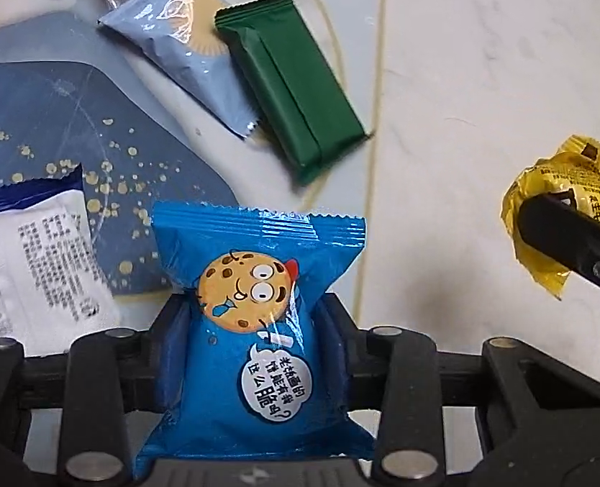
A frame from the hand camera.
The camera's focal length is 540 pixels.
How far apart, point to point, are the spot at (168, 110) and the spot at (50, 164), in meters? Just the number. 0.060
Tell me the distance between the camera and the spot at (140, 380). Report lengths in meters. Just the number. 0.100
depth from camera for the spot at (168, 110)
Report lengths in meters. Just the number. 0.233
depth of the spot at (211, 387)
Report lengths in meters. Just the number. 0.131
